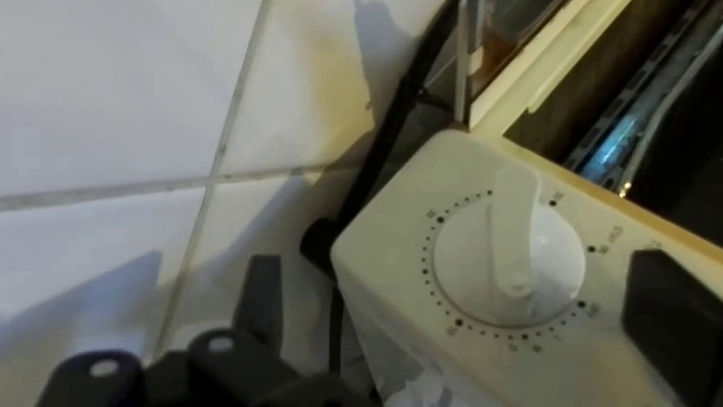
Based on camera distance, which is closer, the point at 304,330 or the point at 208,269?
the point at 208,269

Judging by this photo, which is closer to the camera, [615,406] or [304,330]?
[615,406]

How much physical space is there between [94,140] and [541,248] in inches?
4.57

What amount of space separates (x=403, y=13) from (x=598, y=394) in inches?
4.63

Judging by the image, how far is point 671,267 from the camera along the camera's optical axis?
0.485ft

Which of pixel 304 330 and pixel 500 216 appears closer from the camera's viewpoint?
pixel 500 216

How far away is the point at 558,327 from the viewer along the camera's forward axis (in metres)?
0.171

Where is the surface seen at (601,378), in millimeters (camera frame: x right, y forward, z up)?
(58, 163, -42)

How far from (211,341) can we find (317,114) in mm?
91

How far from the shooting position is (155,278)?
0.556ft

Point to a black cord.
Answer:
[397, 110]

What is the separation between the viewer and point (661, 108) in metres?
0.354

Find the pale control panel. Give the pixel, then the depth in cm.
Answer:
(564,371), 16.6 cm

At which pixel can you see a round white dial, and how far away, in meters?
(554, 263), 0.178 meters

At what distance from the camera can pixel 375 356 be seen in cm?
21.9

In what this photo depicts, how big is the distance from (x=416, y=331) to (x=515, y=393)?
0.096 feet

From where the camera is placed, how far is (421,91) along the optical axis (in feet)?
0.724

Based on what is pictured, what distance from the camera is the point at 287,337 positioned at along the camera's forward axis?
244 mm

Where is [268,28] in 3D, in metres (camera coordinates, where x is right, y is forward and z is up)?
(-0.022, 0.156, 0.042)

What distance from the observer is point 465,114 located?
206mm
